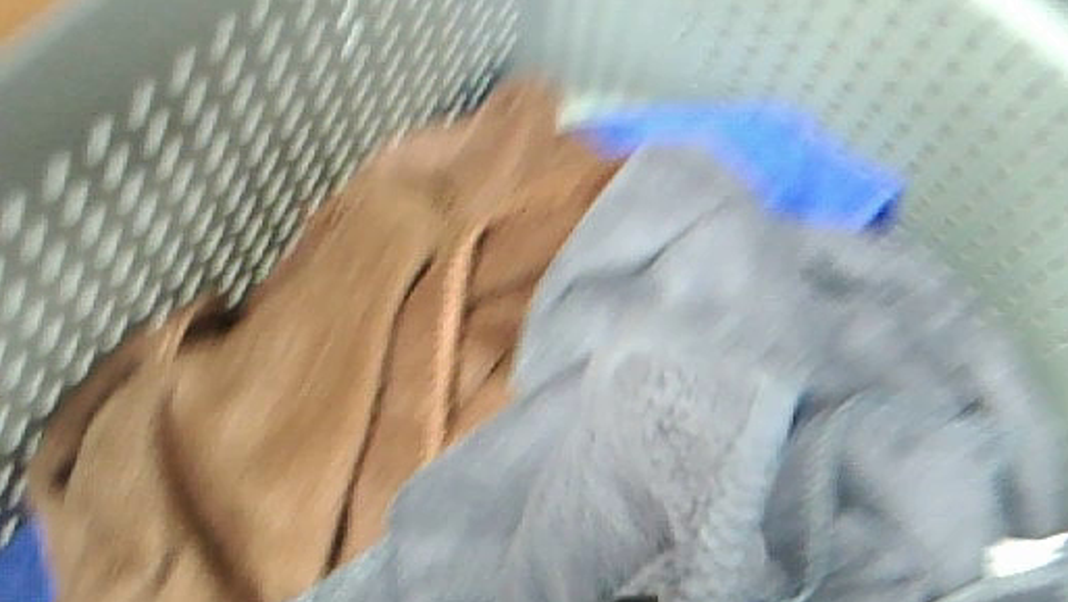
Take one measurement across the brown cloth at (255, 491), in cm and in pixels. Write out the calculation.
Real size ≈ 7.3 cm
Opposite edges: (91, 377), (349, 557)
Apparent size = √((349 − 91)² + (557 − 377)²) = 315 px
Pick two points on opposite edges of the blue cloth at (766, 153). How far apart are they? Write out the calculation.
Real size ≈ 9.0 cm
Opposite edges: (636, 110), (898, 197)
Apparent size = √((898 − 636)² + (197 − 110)²) = 276 px
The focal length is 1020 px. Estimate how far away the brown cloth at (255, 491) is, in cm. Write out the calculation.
Depth = focal length × real size / apparent size = 1020 × 7.3 / 315 = 23.6 cm
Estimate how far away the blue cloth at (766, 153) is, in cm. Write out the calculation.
Depth = focal length × real size / apparent size = 1020 × 9.0 / 276 = 33.3 cm
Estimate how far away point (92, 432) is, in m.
0.238
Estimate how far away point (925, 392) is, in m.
0.304
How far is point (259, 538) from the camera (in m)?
0.250
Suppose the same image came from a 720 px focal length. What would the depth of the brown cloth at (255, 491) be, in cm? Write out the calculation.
Depth = focal length × real size / apparent size = 720 × 7.3 / 315 = 16.7 cm
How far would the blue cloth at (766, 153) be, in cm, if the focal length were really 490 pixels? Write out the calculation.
Depth = focal length × real size / apparent size = 490 × 9.0 / 276 = 16.0 cm
